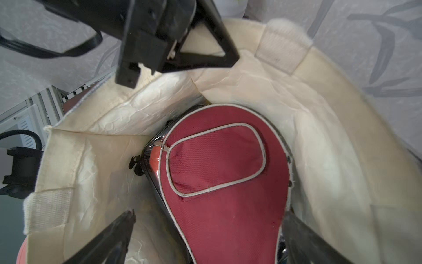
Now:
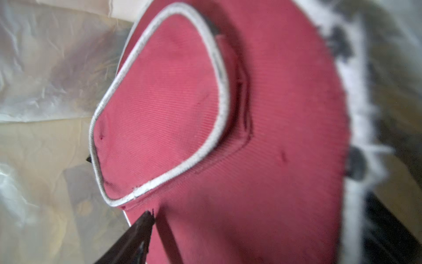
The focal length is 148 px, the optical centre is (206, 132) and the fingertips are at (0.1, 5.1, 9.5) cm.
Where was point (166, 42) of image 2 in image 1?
[239, 133]
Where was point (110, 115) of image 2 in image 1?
[186, 146]
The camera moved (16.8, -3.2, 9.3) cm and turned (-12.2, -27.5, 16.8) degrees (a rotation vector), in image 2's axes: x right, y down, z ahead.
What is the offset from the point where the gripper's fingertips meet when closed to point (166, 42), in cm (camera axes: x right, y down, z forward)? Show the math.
Match in image 1: (239, 133)
Lens distortion: small
Without the rotation = (239, 133) rotated by (12.2, 27.5, -16.8) degrees = (325, 71)
Disparity in x = 325 − 166 = 159 px
Pixels from centre = 325 − 206 = 119 px
Depth = (focal length × move right − pixels from centre × move ahead) / disparity = (148 × 16.8 − 119 × 9.3) / 159 = (2486.4 − 1106.7) / 159 = 1379.7 / 159 = 8.7 cm
Right of the camera ≈ -2.3 cm
Down from the camera ≈ -4.9 cm
From the fingertips = (right, down, depth) − fingertips = (-2.3, -4.9, 8.7) − (0.1, 5.1, 9.5) = (-2.4, -10.0, -0.8) cm
Between the fingers? no
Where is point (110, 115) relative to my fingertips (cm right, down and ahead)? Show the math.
Match in image 1: (186, 146)
Lens distortion: small
Without the rotation = (186, 146) rotated by (12.2, 27.5, -16.8) degrees = (259, 109)
Disparity in x = 259 − 110 = 149 px
Pixels from centre = 259 − 206 = 53 px
Depth = (focal length × move right − pixels from centre × move ahead) / disparity = (148 × 16.8 − 53 × 9.3) / 149 = (2486.4 − 492.9) / 149 = 1993.5 / 149 = 13.4 cm
Right of the camera = (x − centre x) × depth / focal length = (110 − 206) × 13.4 / 148 = -8.7 cm
Down from the camera = (y − centre y) × depth / focal length = (115 − 132) × 13.4 / 148 = -1.5 cm
From the fingertips = (right, down, depth) − fingertips = (-8.7, -1.5, 13.4) − (0.1, 5.1, 9.5) = (-8.8, -6.6, 3.9) cm
Between the fingers? no
